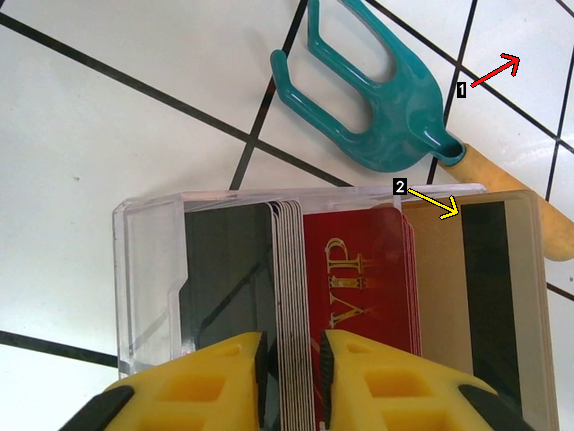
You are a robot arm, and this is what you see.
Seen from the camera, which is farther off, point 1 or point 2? The more distant is point 1.
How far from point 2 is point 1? Close to 19.4 centimeters.
